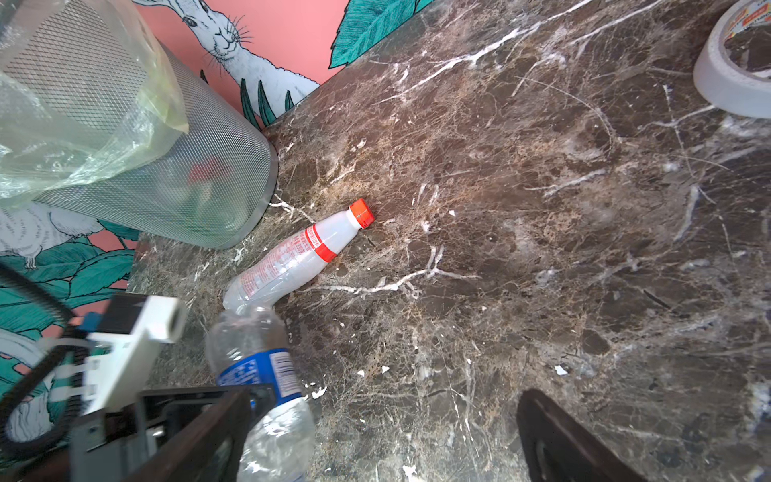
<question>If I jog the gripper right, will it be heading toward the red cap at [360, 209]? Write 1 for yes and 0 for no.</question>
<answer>0</answer>
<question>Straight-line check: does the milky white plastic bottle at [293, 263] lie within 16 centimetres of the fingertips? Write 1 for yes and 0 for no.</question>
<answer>0</answer>
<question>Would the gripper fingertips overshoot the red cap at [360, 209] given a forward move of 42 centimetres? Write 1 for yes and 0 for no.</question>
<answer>1</answer>
